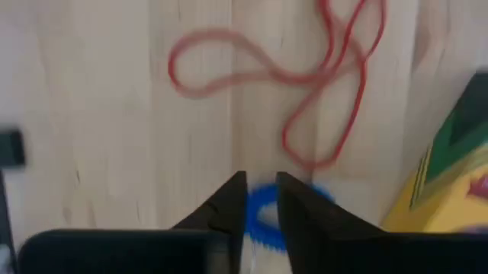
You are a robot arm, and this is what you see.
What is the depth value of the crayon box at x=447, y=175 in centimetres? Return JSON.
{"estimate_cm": 10.9}
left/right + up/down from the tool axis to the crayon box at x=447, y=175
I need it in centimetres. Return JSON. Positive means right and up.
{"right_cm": 8.1, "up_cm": 0.2}
